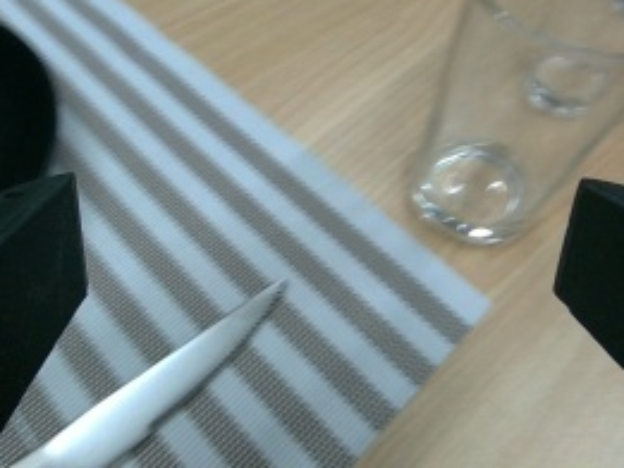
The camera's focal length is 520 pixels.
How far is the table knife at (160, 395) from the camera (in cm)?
18.4
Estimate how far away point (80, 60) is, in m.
0.29
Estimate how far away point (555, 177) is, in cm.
18.0
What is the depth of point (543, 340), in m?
0.20
